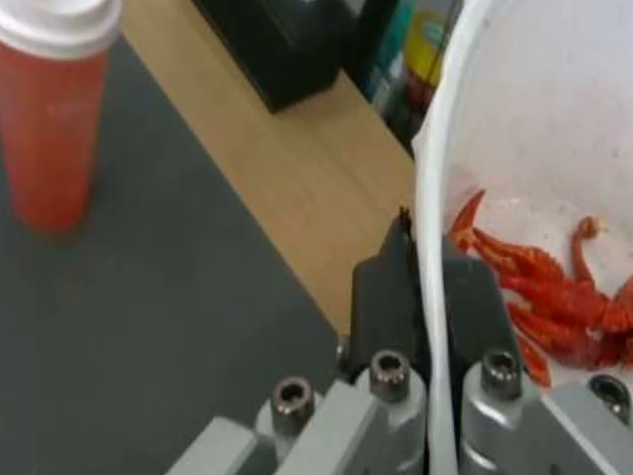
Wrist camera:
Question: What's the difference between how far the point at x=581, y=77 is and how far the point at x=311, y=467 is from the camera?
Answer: The gap is 112 mm.

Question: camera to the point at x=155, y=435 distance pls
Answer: 411 mm or so.

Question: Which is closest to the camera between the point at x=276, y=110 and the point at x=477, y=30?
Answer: The point at x=477, y=30 is closest.

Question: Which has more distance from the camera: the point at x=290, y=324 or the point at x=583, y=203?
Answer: The point at x=290, y=324 lies farther out.

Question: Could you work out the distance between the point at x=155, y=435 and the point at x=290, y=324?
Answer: 148 mm

